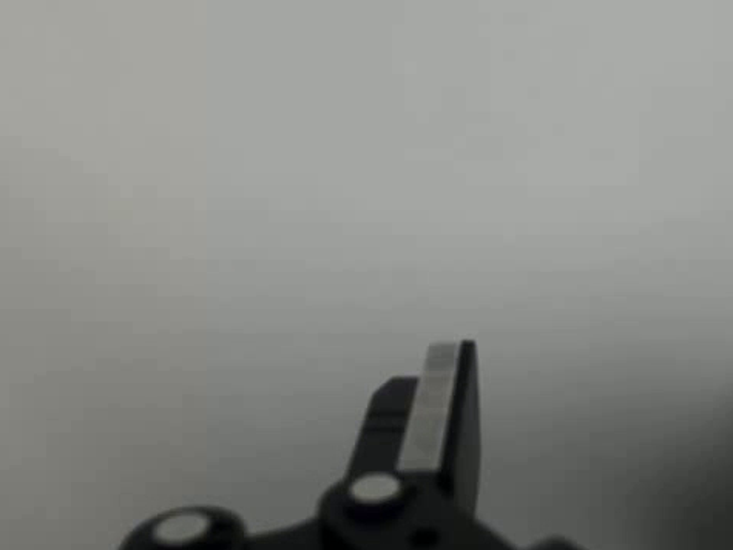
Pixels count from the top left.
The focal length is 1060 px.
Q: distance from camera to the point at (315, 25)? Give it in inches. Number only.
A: 10.2
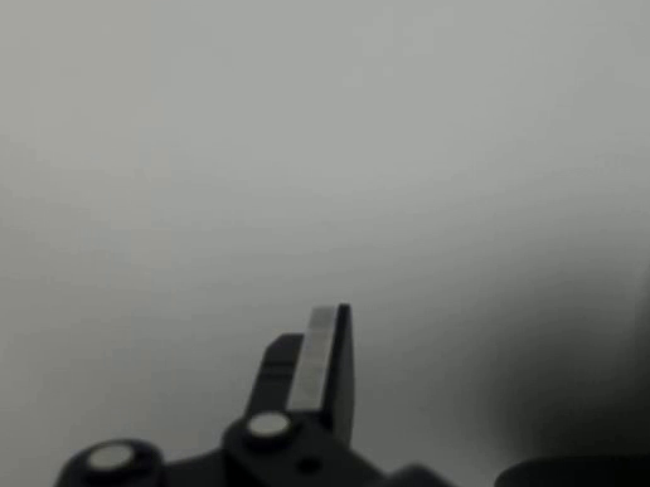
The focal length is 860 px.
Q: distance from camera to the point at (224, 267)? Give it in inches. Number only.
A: 9.9
